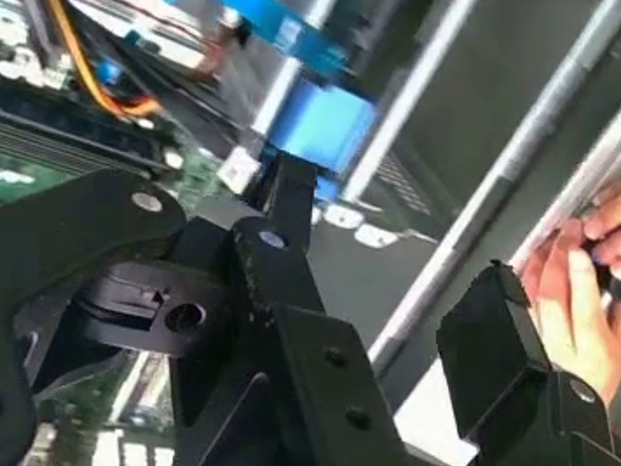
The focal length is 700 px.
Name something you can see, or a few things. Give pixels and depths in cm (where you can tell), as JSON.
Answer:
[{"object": "orange cable", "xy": [75, 44]}, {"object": "dark case wall", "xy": [539, 63], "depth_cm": 25.4}]

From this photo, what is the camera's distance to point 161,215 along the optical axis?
105 millimetres

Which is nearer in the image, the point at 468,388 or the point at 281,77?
the point at 468,388

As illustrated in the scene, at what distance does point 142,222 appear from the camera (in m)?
0.101

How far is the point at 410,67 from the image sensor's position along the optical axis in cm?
22.8

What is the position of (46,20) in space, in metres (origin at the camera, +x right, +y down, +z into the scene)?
(-0.101, -0.081, 0.274)

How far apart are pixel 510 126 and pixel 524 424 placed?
16.9cm

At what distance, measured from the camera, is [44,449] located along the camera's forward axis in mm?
420

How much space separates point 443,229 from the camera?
267 millimetres

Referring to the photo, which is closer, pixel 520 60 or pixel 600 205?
pixel 520 60

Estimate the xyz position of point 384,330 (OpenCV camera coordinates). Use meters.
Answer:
(0.030, 0.039, 0.273)

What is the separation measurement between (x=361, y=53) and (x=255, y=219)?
0.395 feet

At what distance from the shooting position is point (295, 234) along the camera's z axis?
12.6 cm

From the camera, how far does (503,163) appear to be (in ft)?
0.786

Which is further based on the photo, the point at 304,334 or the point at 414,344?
the point at 414,344

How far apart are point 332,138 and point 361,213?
0.107 feet

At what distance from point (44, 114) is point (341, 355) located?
0.281 meters

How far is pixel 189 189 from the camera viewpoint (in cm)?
38.6
